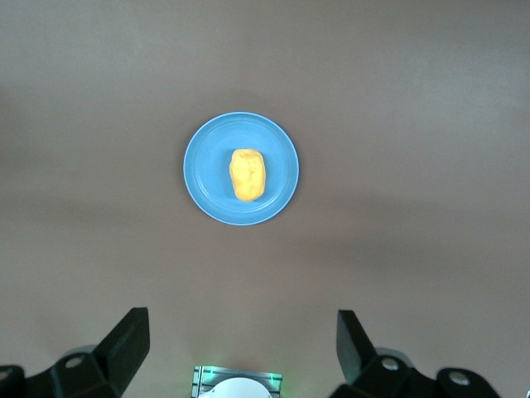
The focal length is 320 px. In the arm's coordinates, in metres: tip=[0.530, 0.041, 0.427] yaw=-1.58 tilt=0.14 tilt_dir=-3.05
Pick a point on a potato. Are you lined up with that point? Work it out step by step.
Potato: at (248, 174)
Where the gripper would land: (254, 178)
Error right in the image ≈ -0.011 m
Error up in the image ≈ 0.007 m
Image right, in the arm's axes = (cos(yaw), sin(yaw)) = (cos(-1.58), sin(-1.58)) = (-0.009, -1.000)
Image up, in the arm's axes = (-sin(yaw), cos(yaw)) = (1.000, -0.009)
Move = error right * image right + error up * image up = -0.011 * (-0.009, -1.000) + 0.007 * (1.000, -0.009) = (0.007, 0.011) m
New position = tip + move = (0.530, 0.041) + (0.007, 0.011) = (0.537, 0.052) m
Distance to move = sqrt(0.007^2 + 0.011^2) = 0.013 m
Lined up (within 0.02 m)? 0.013 < 0.02, so yes
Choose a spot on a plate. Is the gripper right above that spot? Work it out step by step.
Plate: at (203, 171)
Where the gripper would land: (254, 178)
Error right in the image ≈ -0.092 m
Error up in the image ≈ 0.006 m
Image right, in the arm's axes = (cos(yaw), sin(yaw)) = (cos(-1.58), sin(-1.58)) = (-0.009, -1.000)
Image up, in the arm's axes = (-sin(yaw), cos(yaw)) = (1.000, -0.009)
Move = error right * image right + error up * image up = -0.092 * (-0.009, -1.000) + 0.006 * (1.000, -0.009) = (0.007, 0.092) m
New position = tip + move = (0.530, 0.041) + (0.007, 0.092) = (0.537, 0.133) m
Distance to move = sqrt(0.007^2 + 0.092^2) = 0.092 m
Lined up (within 0.02 m)? 0.092 >= 0.02, so no
